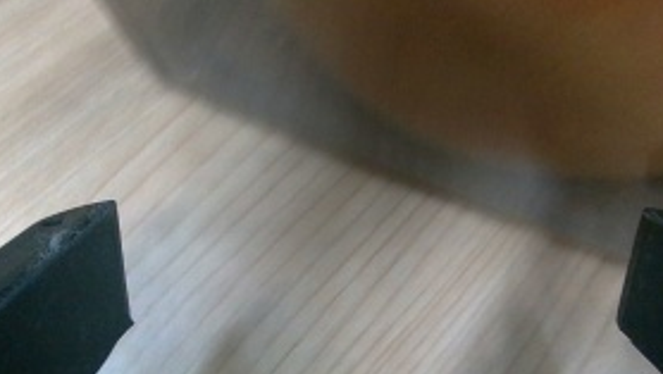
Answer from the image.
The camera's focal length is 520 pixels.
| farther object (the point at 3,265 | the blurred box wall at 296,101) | blurred box wall at 296,101 |
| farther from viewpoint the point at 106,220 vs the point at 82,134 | point at 82,134 |
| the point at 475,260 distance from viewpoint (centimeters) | 12.6 |
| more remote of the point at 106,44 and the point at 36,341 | point at 106,44 |
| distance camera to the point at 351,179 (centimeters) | 13.7 |
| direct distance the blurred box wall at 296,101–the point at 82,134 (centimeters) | 6.1 |
